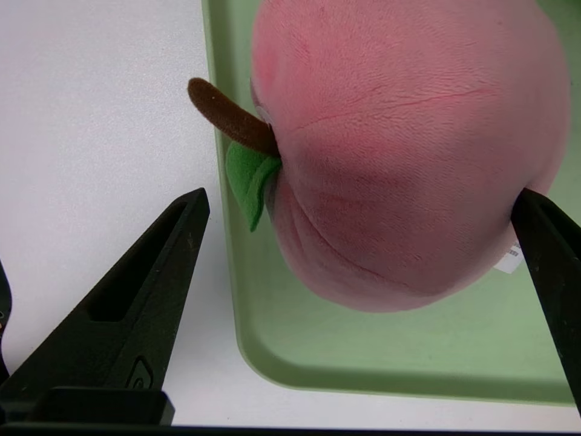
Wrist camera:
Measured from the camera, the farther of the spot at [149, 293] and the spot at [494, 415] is the spot at [494, 415].
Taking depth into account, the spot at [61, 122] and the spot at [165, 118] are 53 mm apart.
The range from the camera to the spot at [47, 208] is 218 mm.
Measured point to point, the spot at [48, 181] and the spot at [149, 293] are 164 mm apart.
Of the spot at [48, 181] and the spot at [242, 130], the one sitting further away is the spot at [48, 181].
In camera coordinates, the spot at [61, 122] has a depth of 198 mm.
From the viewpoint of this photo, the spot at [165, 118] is 189 mm away.
